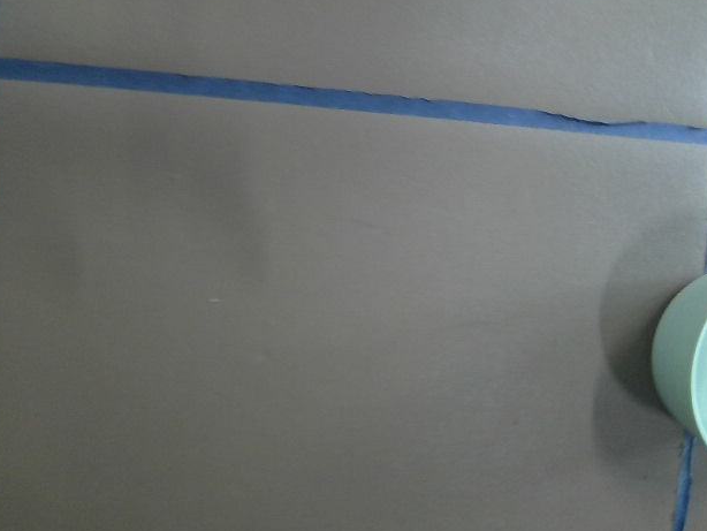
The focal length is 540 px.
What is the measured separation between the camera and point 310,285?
277 mm

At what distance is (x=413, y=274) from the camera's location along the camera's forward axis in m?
0.285

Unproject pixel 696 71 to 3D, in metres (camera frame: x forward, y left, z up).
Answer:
(0.301, -0.194, 0.110)

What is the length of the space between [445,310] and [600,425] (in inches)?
4.64

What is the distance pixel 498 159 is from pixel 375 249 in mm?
82

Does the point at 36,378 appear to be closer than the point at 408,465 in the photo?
Yes

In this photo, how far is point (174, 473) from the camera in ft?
0.900

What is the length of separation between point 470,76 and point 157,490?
268 mm

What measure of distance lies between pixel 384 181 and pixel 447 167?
0.115 ft

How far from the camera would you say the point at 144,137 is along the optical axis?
259mm

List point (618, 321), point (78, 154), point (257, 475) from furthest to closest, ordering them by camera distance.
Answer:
point (618, 321) > point (257, 475) > point (78, 154)

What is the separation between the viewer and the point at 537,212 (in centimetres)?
29.4

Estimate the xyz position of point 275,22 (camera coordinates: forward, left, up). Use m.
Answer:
(0.264, 0.038, 0.120)

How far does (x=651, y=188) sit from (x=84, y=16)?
0.308 meters

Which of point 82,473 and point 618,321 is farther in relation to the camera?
point 618,321

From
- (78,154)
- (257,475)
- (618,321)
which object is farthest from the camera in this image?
(618,321)

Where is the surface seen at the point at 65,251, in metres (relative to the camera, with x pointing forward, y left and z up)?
(0.257, 0.138, 0.007)

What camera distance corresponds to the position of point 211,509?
0.279 meters

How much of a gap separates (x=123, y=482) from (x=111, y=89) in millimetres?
194

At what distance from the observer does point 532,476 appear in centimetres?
30.6

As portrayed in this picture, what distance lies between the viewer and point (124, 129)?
257mm

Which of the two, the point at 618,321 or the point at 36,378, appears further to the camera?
the point at 618,321

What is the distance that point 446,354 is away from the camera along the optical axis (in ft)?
0.958
